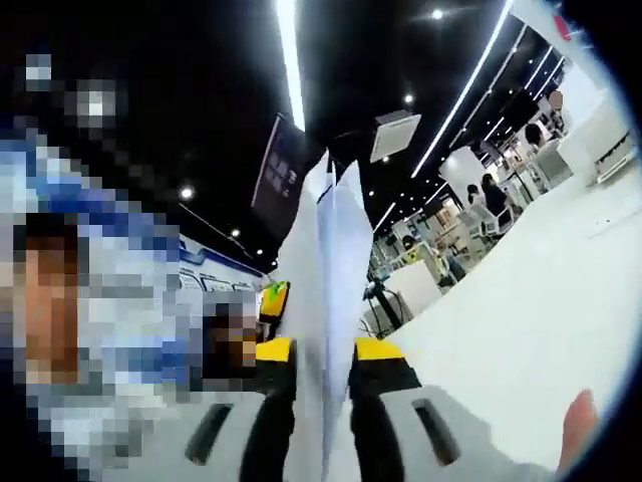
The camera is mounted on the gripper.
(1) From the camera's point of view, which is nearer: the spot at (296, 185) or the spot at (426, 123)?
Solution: spot at (296, 185)
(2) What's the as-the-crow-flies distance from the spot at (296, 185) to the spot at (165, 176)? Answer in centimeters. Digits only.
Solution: 214
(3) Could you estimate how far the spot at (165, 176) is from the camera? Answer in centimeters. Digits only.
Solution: 192
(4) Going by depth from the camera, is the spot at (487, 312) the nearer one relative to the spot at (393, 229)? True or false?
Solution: true
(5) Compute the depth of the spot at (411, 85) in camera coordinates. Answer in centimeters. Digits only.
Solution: 234
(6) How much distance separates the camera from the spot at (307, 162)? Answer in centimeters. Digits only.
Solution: 75
